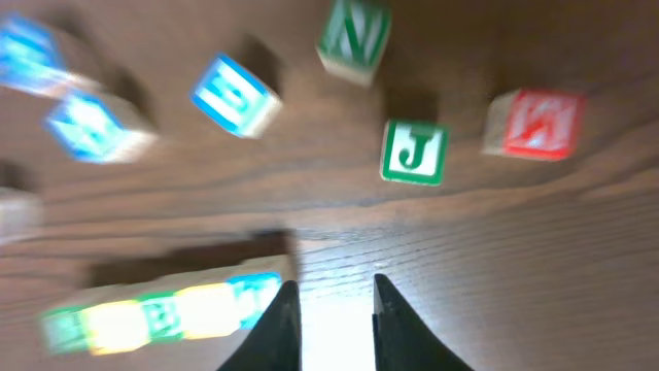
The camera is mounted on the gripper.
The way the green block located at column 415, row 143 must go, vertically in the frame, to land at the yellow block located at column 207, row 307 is down.
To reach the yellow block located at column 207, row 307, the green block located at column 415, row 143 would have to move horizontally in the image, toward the left.
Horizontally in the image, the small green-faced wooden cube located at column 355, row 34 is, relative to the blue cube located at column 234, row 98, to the right.
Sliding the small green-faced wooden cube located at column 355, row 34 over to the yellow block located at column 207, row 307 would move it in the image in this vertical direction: down.
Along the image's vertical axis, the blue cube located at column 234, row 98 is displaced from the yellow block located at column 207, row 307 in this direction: up.
